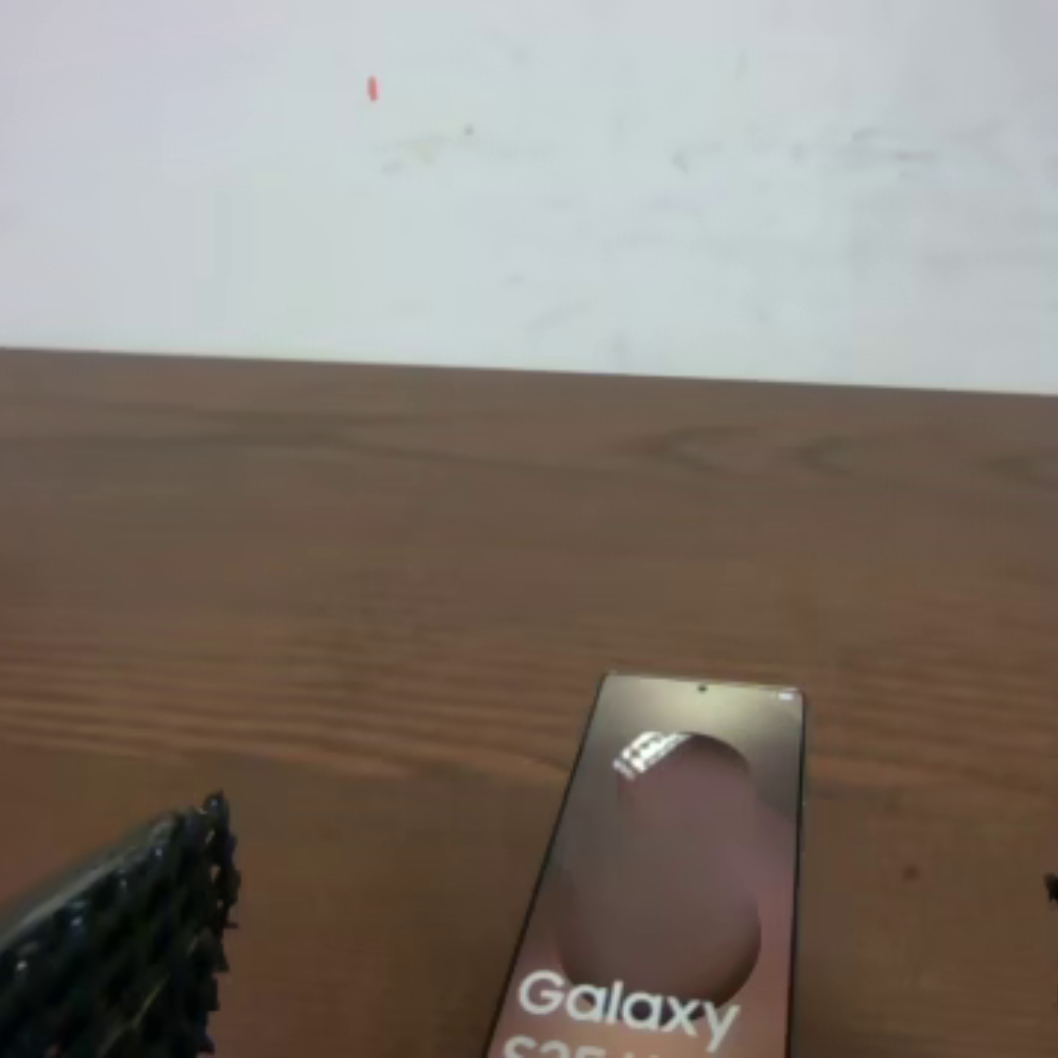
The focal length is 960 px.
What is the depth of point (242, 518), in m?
0.458
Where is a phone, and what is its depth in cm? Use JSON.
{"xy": [653, 956], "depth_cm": 26.0}
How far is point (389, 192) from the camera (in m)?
0.564
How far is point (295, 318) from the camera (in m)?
0.606
